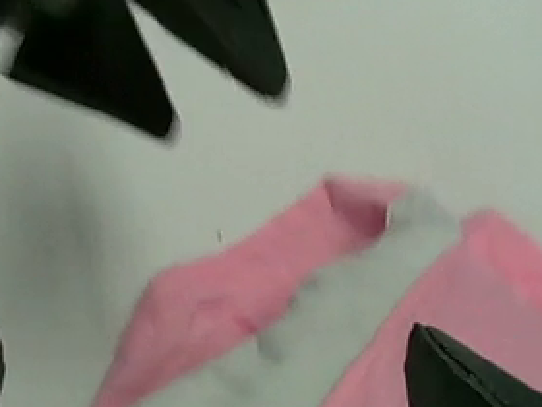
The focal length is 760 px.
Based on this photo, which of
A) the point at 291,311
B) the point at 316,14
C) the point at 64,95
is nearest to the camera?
the point at 64,95

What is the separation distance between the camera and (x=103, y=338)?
519 millimetres

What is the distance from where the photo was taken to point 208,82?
0.628m

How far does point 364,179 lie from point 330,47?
0.130 meters

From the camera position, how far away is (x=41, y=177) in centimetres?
57.9

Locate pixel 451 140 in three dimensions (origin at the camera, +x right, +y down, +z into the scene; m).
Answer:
(0.142, -0.048, 0.609)

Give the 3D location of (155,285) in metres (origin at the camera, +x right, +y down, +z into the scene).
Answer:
(-0.083, 0.059, 0.535)

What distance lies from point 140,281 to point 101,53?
259 mm

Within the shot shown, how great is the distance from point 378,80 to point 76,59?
369mm

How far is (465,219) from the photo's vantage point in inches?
22.27

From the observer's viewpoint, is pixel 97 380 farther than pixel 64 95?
Yes

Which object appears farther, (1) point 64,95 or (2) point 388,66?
(2) point 388,66

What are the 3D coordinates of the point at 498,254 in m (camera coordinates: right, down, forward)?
(0.163, 0.038, 0.548)

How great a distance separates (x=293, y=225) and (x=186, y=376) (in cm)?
15.2

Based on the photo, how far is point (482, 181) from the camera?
59.2cm

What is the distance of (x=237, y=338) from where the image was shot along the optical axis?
0.506m

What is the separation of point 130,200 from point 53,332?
0.380ft

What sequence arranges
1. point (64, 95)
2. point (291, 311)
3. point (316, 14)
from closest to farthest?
point (64, 95)
point (291, 311)
point (316, 14)

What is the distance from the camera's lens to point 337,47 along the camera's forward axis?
65.1 centimetres

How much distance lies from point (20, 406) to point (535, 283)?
0.368 metres

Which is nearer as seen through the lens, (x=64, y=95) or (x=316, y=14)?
(x=64, y=95)

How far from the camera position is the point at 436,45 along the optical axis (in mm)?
656

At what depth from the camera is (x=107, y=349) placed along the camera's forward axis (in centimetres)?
51.5
